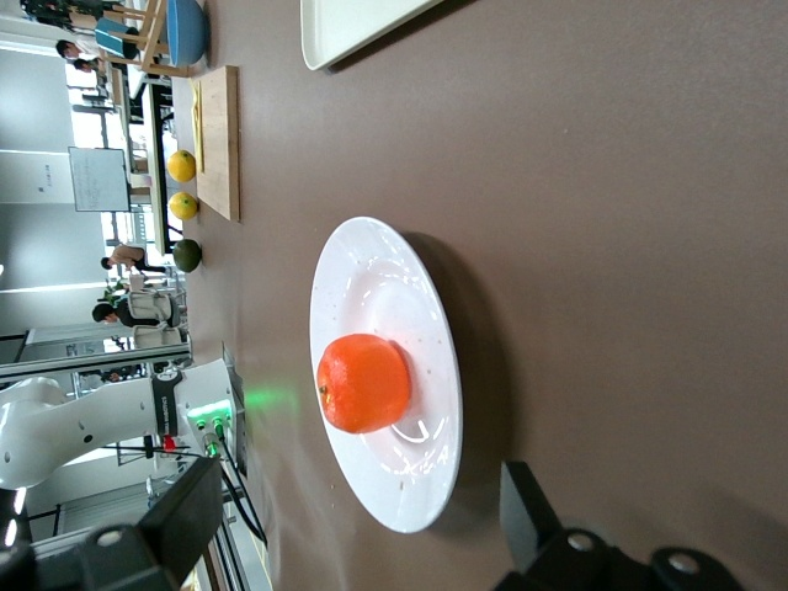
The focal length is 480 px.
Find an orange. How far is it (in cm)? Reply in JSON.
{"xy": [362, 368], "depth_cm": 33.2}
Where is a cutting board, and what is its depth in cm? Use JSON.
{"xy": [217, 179], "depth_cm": 85.9}
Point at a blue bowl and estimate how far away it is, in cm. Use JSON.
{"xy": [187, 24], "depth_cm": 85.4}
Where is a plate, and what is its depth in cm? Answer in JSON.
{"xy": [373, 288], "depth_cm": 38.2}
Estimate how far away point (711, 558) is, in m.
0.098
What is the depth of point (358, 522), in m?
0.474
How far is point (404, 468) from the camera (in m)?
0.351
